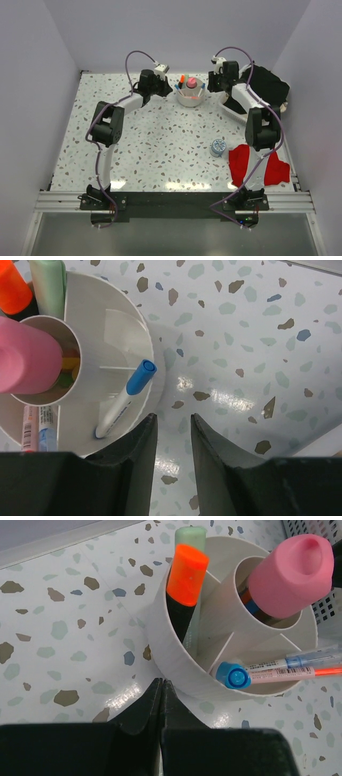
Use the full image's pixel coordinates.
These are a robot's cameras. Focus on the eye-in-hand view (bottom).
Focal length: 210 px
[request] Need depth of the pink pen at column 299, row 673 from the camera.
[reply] 6.5 in
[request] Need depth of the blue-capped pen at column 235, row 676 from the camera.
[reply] 5.5 in
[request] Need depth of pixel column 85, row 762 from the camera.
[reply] 1.2 in
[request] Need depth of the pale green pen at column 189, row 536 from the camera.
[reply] 5.3 in
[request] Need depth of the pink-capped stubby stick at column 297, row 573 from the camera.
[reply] 4.7 in
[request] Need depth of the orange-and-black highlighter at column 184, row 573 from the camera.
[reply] 5.1 in
